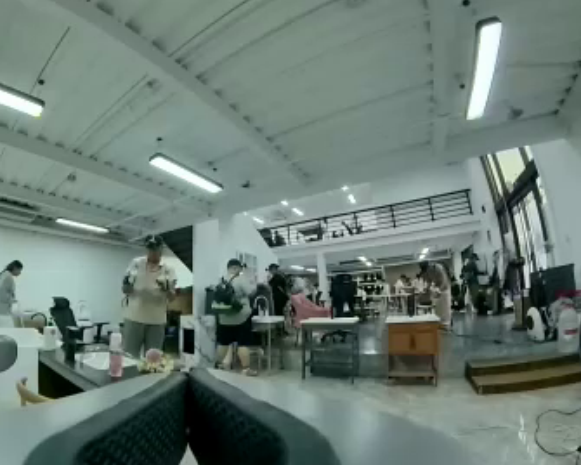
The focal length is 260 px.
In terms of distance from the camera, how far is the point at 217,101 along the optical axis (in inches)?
85.09

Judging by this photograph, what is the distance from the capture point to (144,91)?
6.188 ft

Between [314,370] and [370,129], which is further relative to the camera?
[314,370]

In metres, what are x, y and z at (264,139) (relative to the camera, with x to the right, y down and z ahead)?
(-0.255, -1.049, 2.945)

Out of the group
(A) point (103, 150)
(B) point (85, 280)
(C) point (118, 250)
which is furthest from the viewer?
(C) point (118, 250)

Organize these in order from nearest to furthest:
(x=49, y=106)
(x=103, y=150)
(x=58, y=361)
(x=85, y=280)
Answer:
(x=58, y=361), (x=49, y=106), (x=103, y=150), (x=85, y=280)

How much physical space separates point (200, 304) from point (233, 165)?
274.4cm

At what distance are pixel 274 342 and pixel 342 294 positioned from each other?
4.666 feet

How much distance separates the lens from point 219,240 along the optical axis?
4.66m

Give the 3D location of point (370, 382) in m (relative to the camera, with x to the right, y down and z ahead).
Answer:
(1.070, 1.780, 3.105)

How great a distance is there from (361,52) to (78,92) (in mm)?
2399

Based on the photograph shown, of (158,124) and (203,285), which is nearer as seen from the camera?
(158,124)

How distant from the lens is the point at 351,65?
211.3 cm

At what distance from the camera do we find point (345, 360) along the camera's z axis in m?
3.50

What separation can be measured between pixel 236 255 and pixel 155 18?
12.715 feet

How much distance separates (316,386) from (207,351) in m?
1.82

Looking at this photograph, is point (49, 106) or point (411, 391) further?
point (411, 391)

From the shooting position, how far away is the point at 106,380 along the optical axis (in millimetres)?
751

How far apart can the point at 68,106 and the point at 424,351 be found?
4500 mm

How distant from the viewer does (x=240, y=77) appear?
203.2 cm

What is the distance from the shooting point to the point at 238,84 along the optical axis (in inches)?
83.04

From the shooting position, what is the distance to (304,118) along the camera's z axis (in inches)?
108.39

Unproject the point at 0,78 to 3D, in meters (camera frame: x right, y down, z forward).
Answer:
(-2.216, -1.392, 1.119)
